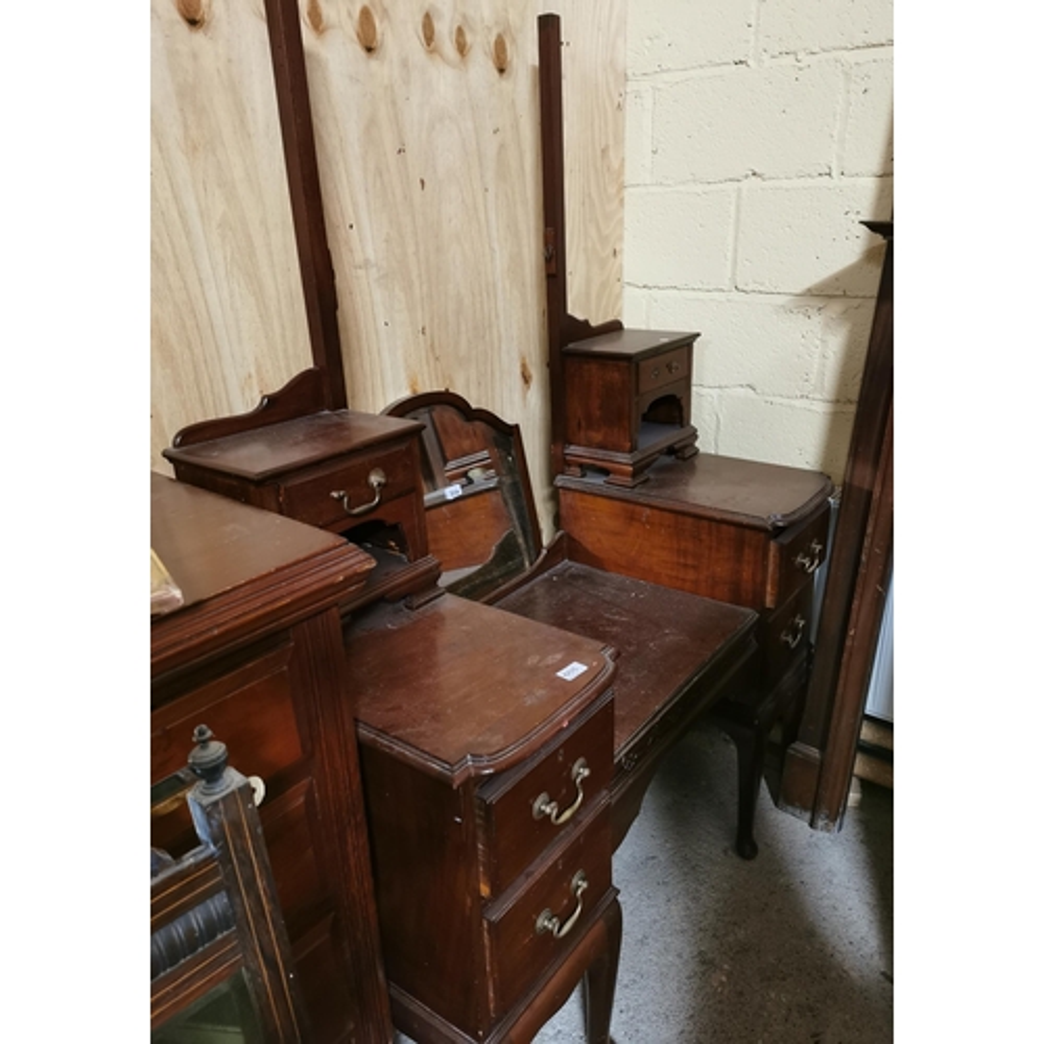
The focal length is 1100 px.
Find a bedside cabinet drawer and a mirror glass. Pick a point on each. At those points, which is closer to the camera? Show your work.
Bedside cabinet drawer: pixel (548, 909), depth ≈ 151.2 cm
Mirror glass: pixel (475, 493), depth ≈ 201.0 cm
Depths: 151.2 < 201.0
Closer to the camera: bedside cabinet drawer
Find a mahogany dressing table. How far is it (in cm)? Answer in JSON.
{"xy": [723, 562], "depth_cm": 205.6}
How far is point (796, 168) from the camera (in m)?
2.127
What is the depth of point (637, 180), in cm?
231.4
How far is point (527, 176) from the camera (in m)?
2.082
